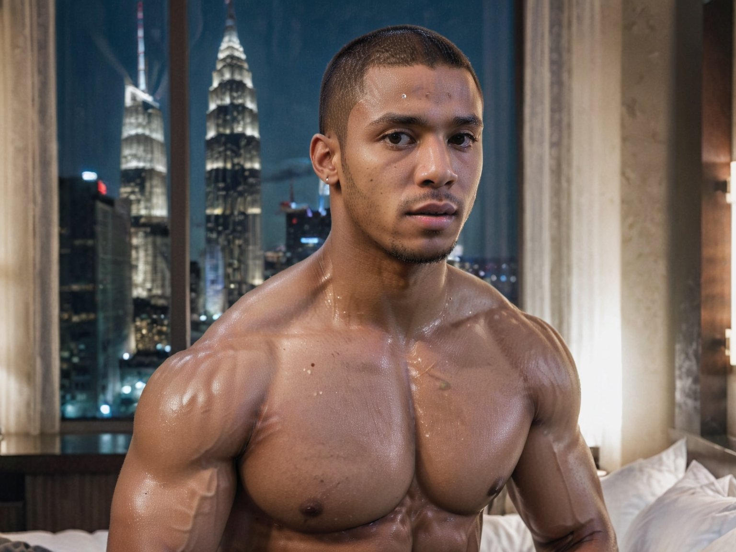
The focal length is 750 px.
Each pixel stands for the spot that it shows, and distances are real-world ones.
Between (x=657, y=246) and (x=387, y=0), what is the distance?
1730 millimetres

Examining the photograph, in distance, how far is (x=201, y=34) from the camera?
351 centimetres

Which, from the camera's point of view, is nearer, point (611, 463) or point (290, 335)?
point (290, 335)

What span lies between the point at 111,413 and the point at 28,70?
1.53m

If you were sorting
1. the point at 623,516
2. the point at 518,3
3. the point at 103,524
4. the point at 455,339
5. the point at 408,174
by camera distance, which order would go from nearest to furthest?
1. the point at 408,174
2. the point at 455,339
3. the point at 623,516
4. the point at 103,524
5. the point at 518,3

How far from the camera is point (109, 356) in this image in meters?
3.45

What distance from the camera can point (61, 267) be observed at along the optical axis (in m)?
3.38

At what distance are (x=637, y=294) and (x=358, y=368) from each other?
2190mm

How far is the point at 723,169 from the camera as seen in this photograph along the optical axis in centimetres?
239

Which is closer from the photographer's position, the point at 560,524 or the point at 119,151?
the point at 560,524

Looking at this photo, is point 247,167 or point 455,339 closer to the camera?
point 455,339

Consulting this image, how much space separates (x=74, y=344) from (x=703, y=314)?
2.63 meters

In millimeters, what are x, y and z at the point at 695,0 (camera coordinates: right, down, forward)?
(1113, -934, 2547)

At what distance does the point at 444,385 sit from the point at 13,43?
2.87 meters

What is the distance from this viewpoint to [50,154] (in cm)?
312

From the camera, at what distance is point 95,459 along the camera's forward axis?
9.27 ft

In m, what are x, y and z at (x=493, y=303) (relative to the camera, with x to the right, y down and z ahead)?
(0.19, 0.04, 1.11)

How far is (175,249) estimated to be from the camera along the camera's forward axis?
3295 millimetres

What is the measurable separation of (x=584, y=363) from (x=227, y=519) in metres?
2.32

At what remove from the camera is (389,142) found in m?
0.89

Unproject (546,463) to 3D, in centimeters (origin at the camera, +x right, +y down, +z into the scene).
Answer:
(25, 26, 106)

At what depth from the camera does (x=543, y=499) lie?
1.07 metres

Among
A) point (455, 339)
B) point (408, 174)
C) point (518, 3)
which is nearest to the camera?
point (408, 174)
